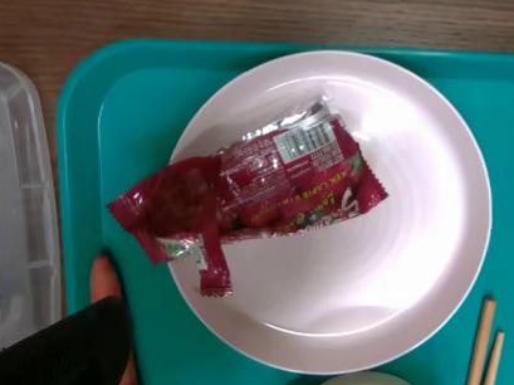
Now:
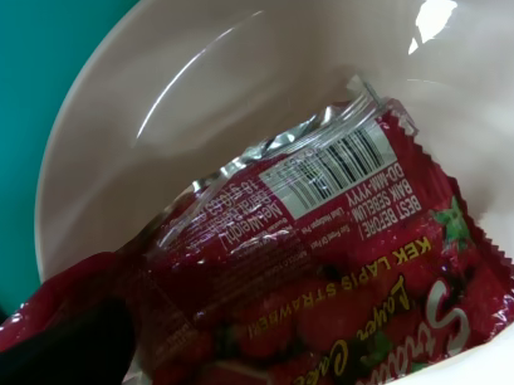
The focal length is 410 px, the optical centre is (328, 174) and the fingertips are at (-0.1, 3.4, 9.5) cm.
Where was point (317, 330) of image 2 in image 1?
[289, 211]
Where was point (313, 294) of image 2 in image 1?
[288, 199]
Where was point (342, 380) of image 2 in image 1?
[300, 225]
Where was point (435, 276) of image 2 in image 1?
[346, 187]
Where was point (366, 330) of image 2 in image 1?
[313, 210]
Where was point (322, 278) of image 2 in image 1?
[293, 193]
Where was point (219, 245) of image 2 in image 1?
[245, 171]
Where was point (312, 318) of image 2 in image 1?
[287, 207]
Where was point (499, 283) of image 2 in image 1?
[373, 189]
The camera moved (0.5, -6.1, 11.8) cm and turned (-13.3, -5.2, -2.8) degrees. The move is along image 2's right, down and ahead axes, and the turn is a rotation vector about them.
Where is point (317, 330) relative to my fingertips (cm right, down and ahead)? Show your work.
Same point in image 1: (289, 211)
Lens distortion: small
With the camera's turn undone = (289, 211) rotated by (13.3, 5.2, 2.8) degrees = (327, 114)
Shift in y = 114 − 330 = -216 px
Pixels from centre = 114 − 174 = -60 px
Depth = (focal length × move down − pixels from centre × move ahead) / shift = (410 × (-6.1) − (-60) × 11.8) / (-216) = (-2501 − (-708)) / (-216) = -1793 / (-216) = 8.3 cm
Right of the camera = (x − centre x) × depth / focal length = (317 − 328) × 8.3 / 410 = -0.2 cm
Down from the camera = (y − centre y) × depth / focal length = (330 − 174) × 8.3 / 410 = 3.2 cm
From the fingertips = (right, down, depth) − fingertips = (-0.2, 3.2, 8.3) − (-0.1, 3.4, 9.5) = (-0.1, -0.2, -1.2) cm
Between the fingers? yes
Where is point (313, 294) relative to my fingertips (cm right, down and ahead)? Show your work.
Same point in image 1: (288, 199)
Lens distortion: small
With the camera's turn undone = (288, 199) rotated by (13.3, 5.2, 2.8) degrees = (326, 102)
Shift in y = 102 − 294 = -192 px
Pixels from centre = 102 − 174 = -72 px
Depth = (focal length × move down − pixels from centre × move ahead) / shift = (410 × (-6.1) − (-72) × 11.8) / (-192) = (-2501 − (-849.6)) / (-192) = -1651.4 / (-192) = 8.6 cm
Right of the camera = (x − centre x) × depth / focal length = (313 − 328) × 8.6 / 410 = -0.3 cm
Down from the camera = (y − centre y) × depth / focal length = (294 − 174) × 8.6 / 410 = 2.5 cm
From the fingertips = (right, down, depth) − fingertips = (-0.3, 2.5, 8.6) − (-0.1, 3.4, 9.5) = (-0.2, -0.9, -0.9) cm
Between the fingers? maybe
